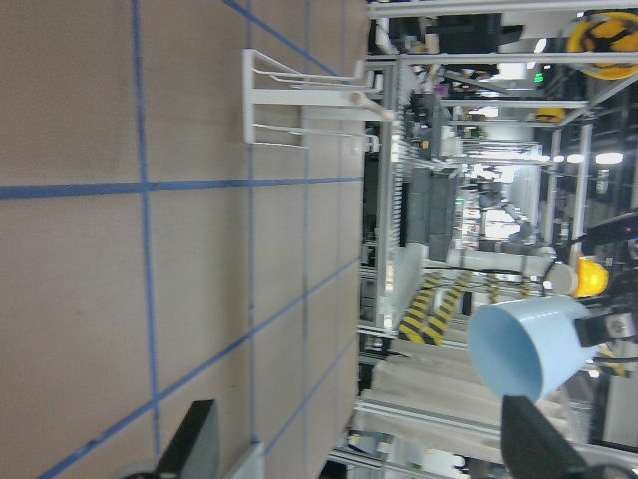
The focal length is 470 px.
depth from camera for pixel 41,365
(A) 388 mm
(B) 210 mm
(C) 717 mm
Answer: (A)
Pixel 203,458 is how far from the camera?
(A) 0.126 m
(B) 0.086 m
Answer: (A)
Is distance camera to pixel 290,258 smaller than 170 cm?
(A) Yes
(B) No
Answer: (A)
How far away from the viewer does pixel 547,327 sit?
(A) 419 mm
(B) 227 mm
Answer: (A)
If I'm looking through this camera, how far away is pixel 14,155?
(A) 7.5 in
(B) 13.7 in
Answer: (B)
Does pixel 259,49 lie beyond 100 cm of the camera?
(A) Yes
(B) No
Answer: (B)
